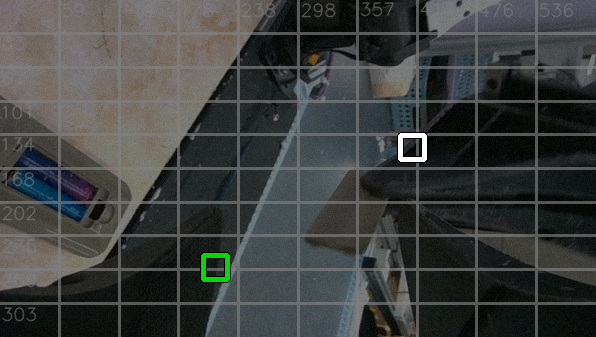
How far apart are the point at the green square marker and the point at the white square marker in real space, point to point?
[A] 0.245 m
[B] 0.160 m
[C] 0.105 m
C
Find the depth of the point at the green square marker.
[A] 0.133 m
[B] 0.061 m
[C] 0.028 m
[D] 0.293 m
A
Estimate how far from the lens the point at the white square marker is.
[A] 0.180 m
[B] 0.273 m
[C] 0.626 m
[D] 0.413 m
A
